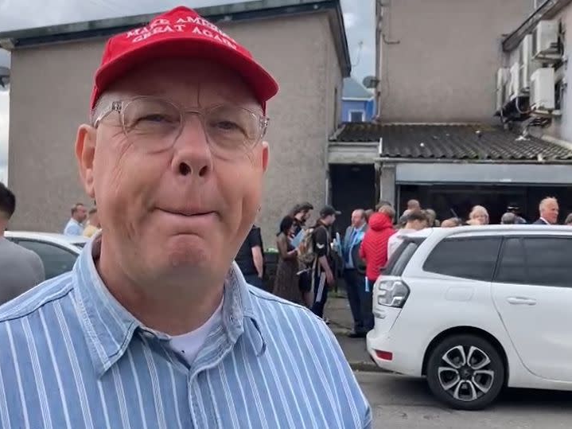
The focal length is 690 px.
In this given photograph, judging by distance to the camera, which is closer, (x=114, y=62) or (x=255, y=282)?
(x=114, y=62)

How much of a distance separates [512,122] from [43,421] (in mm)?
17973

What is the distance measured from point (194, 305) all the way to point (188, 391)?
0.18m

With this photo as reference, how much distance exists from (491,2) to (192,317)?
18.9m

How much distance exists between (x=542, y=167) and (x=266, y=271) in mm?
5503

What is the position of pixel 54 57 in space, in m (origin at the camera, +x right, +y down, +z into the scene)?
(-4.82, -3.26, 14.35)

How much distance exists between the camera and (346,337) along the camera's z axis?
1039cm

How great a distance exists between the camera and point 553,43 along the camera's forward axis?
49.7ft

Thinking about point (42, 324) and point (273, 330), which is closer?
point (42, 324)

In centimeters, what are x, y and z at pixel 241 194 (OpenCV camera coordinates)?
(-9, -4, 146)

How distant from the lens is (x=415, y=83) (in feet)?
61.8

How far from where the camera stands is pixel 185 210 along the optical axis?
1.35m

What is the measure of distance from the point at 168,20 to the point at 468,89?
1829 centimetres

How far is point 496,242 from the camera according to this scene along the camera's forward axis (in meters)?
7.19

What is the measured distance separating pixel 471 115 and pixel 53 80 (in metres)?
10.8

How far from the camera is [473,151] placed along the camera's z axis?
13.8 metres

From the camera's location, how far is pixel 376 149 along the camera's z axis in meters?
14.4

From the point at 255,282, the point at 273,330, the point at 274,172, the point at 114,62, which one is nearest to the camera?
the point at 114,62

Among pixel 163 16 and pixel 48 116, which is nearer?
pixel 163 16

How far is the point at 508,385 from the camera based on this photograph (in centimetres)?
691

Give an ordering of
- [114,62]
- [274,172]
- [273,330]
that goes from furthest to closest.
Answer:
[274,172], [273,330], [114,62]

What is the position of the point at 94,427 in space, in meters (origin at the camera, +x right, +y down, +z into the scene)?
(-0.36, 0.41, 1.31)

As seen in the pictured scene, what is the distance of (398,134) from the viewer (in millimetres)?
16812
